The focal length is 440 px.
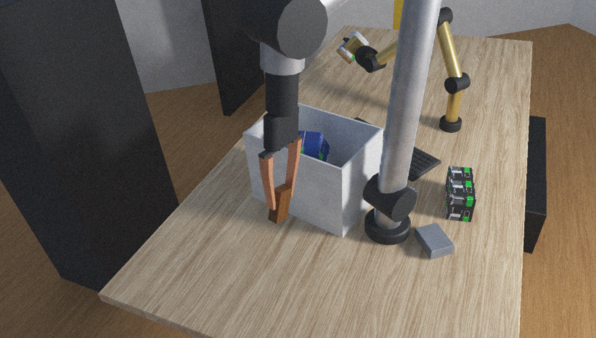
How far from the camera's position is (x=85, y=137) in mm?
1731

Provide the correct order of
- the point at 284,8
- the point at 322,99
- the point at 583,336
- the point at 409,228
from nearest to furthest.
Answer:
the point at 284,8 < the point at 409,228 < the point at 322,99 < the point at 583,336

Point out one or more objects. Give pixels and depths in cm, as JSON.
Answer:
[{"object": "box", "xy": [459, 194], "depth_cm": 110.3}, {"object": "block", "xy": [434, 240], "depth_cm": 105.0}]

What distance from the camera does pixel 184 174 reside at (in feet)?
9.41

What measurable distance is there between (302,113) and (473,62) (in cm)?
100.6

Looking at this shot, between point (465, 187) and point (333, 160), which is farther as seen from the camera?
point (333, 160)

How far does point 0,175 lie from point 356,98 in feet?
4.90

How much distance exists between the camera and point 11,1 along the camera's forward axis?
4.561 ft

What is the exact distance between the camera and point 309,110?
122.3 cm

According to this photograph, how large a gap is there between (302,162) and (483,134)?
71.8cm

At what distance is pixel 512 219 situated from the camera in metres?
1.13

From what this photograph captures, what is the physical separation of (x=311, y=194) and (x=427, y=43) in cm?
45.9

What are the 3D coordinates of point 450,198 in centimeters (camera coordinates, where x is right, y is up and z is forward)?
(38.3, -7.3, 109.8)

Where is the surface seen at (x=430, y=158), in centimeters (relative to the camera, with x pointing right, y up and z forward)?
(40.3, 3.3, 133.3)

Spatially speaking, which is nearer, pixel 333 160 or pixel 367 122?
pixel 333 160

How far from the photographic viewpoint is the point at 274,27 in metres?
0.58

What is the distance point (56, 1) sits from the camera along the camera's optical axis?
59.34 inches

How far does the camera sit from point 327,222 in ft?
3.68
